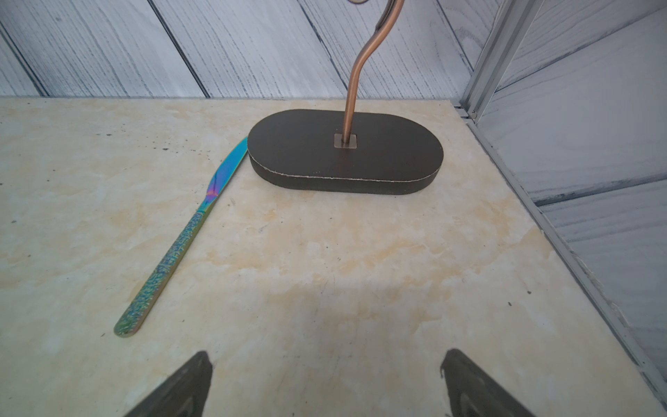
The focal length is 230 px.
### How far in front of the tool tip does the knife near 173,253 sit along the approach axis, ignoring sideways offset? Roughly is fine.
approx. 90 millimetres

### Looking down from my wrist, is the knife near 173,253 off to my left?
yes

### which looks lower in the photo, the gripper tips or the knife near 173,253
the gripper tips

